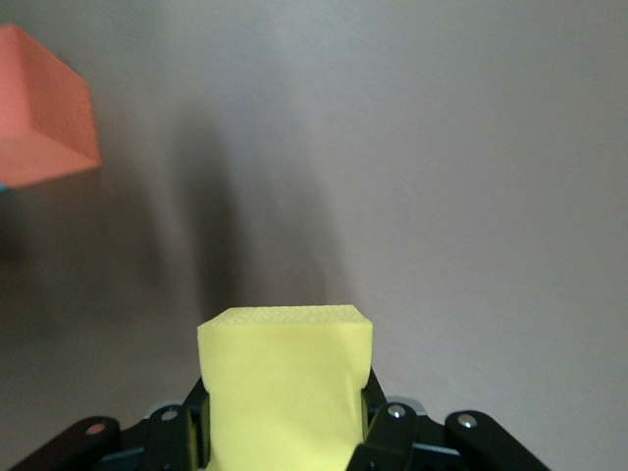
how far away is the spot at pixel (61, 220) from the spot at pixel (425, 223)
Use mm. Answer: 232
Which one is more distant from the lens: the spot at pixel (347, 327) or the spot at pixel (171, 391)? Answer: spot at pixel (171, 391)
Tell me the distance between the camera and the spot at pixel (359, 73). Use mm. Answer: 247
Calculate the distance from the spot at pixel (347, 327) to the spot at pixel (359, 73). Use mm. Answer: 183
